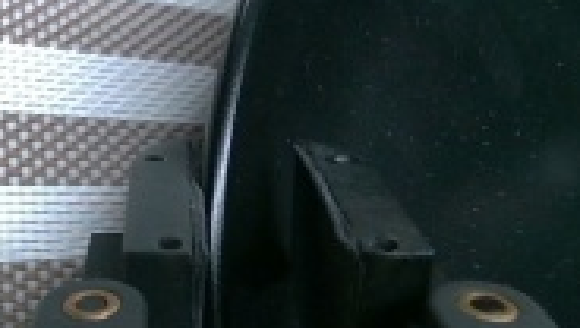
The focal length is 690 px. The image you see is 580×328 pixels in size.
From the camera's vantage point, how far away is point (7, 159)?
3.85 inches

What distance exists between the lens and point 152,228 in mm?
76

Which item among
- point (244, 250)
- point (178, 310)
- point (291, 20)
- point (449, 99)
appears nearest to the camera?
point (178, 310)

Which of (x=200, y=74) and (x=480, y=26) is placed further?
(x=480, y=26)

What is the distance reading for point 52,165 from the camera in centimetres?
10.3

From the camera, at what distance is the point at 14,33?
0.102 meters

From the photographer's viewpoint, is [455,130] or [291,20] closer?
[291,20]

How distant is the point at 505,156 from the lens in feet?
0.596

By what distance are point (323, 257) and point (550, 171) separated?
4.88 inches

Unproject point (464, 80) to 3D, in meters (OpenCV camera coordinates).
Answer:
(0.041, -0.020, 0.174)

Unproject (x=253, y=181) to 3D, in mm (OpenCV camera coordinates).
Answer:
(-6, 2, 100)

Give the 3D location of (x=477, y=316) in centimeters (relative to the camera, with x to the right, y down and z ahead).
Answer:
(1.8, 1.5, 7.0)

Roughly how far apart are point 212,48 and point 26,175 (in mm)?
44

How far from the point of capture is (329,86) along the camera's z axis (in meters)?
0.130

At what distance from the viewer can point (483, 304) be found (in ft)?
0.242

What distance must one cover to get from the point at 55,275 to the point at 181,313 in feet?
0.119

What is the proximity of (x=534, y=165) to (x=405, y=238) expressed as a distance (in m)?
0.122

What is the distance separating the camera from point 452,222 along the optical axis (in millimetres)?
165

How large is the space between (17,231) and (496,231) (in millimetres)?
120

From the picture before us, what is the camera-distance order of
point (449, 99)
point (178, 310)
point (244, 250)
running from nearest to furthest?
point (178, 310) < point (244, 250) < point (449, 99)

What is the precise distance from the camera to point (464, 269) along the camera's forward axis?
0.168m

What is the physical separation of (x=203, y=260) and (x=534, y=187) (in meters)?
0.131
